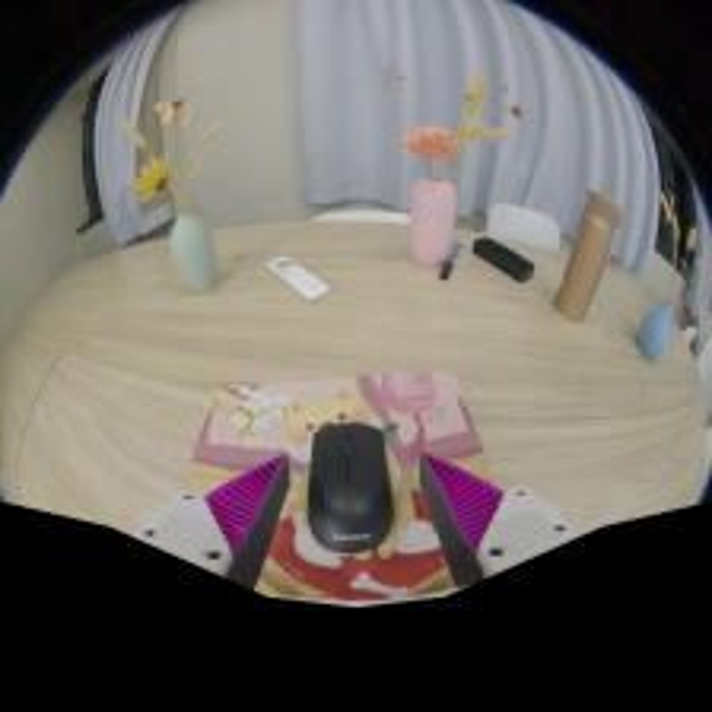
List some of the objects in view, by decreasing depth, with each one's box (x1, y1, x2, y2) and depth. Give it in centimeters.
1. white chair: [486, 203, 559, 251], 81.8 cm
2. white remote control: [267, 257, 331, 302], 39.6 cm
3. pink vase: [410, 178, 458, 267], 34.8 cm
4. light green vase: [172, 213, 219, 292], 32.8 cm
5. orange flower: [407, 127, 458, 159], 26.4 cm
6. black computer mouse: [308, 423, 394, 553], 15.4 cm

